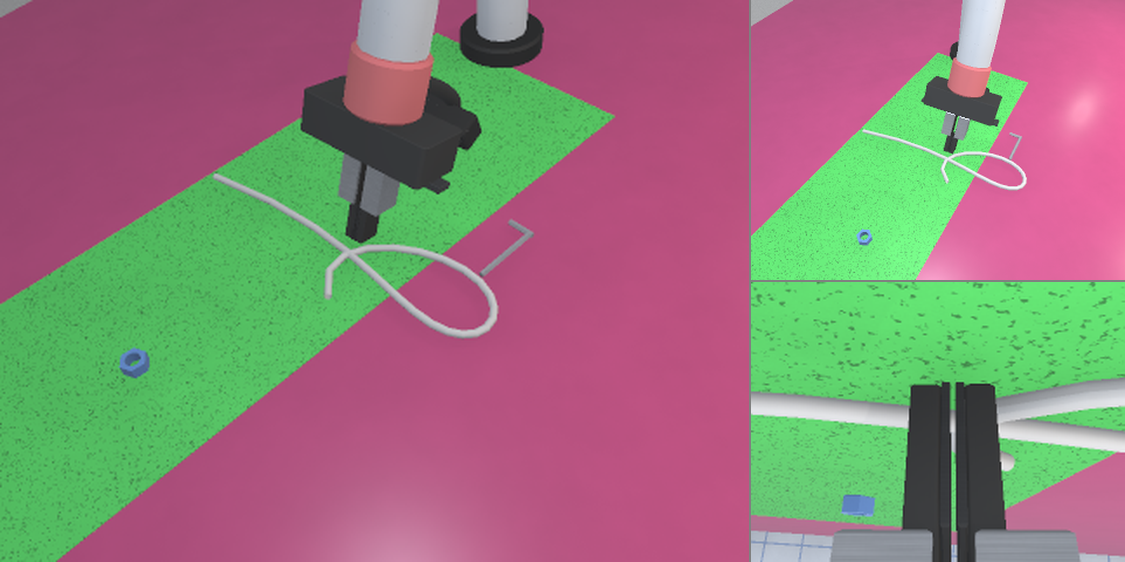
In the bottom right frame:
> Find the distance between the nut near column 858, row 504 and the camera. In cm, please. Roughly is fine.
about 30 cm
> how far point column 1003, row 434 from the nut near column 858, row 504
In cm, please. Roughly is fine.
about 19 cm
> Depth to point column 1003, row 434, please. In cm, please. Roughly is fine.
about 13 cm
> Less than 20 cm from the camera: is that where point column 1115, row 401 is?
yes
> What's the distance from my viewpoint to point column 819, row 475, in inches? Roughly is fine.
about 10 in
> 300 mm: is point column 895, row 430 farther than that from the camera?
no
